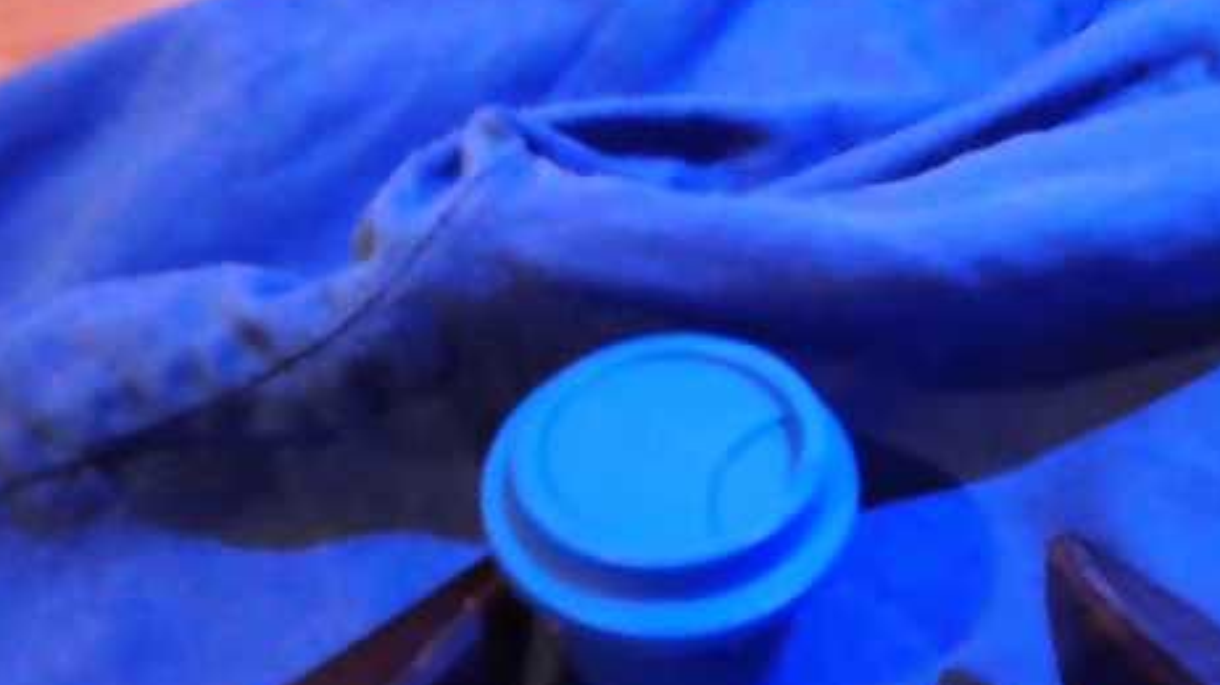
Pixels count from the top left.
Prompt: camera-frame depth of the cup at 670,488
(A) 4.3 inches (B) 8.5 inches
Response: A

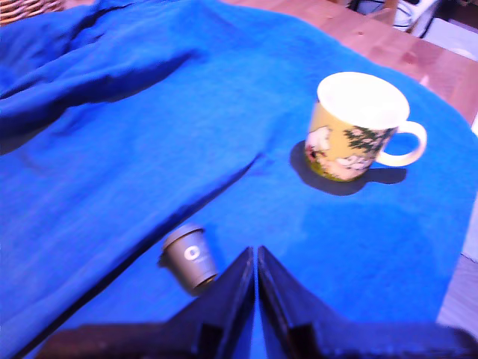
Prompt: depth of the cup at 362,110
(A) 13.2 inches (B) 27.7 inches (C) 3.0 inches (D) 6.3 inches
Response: A

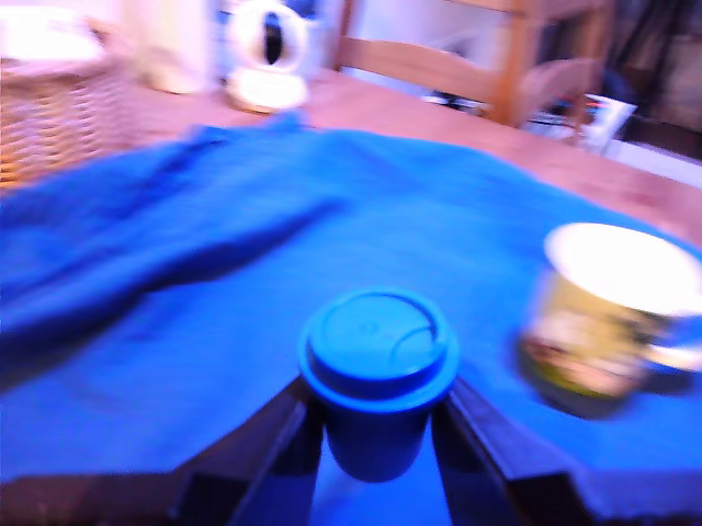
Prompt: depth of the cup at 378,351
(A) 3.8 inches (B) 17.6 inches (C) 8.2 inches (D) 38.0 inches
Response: A

